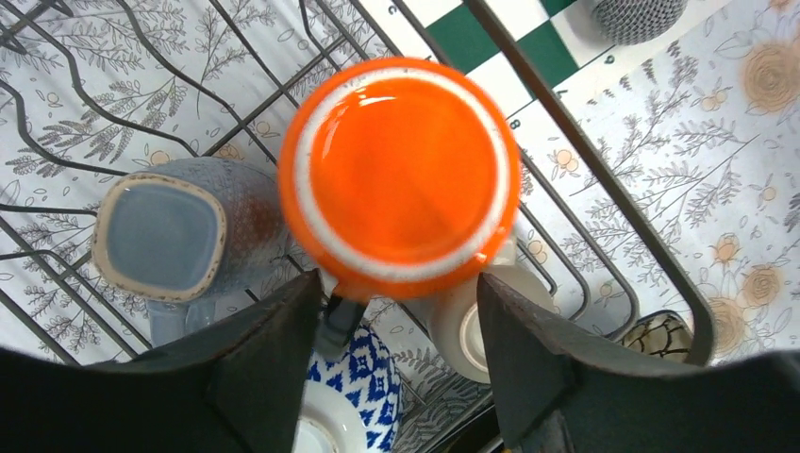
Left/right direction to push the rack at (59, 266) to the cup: right.
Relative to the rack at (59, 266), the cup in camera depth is closer.
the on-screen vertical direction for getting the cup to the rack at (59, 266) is down
